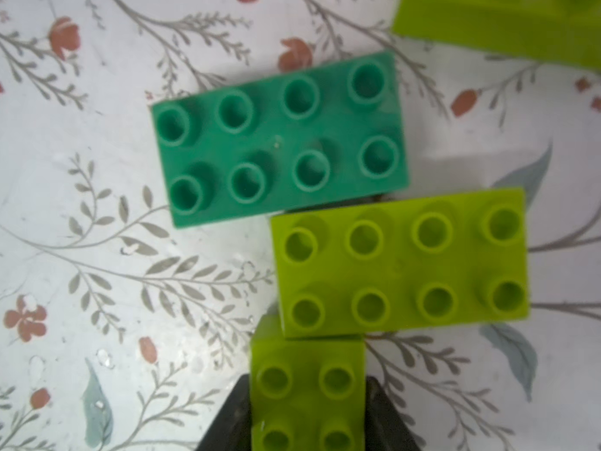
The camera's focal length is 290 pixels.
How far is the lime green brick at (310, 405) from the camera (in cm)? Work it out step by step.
True size ≈ 3.0 cm
Edges: (251, 405), (364, 405)
Size in the image = 364 - 251 = 113 px
Depth = focal length × true size / size in the image = 290 × 3.0 / 113 = 7.7 cm
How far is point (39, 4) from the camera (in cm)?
9.6
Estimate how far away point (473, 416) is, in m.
0.096
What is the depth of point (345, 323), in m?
0.076
